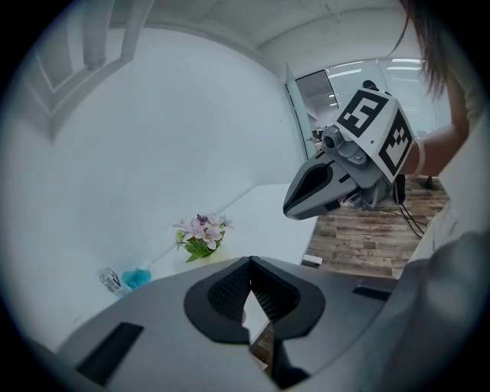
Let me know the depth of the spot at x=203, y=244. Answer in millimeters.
Approximately 312 millimeters
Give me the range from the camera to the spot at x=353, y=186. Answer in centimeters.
Approximately 9.3 centimeters
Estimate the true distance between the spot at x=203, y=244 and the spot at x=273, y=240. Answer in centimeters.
Approximately 24.2 centimeters
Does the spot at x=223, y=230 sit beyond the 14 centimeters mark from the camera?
Yes
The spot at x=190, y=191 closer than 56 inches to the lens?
Yes
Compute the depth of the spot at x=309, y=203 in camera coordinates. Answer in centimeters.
Approximately 12.5 centimeters
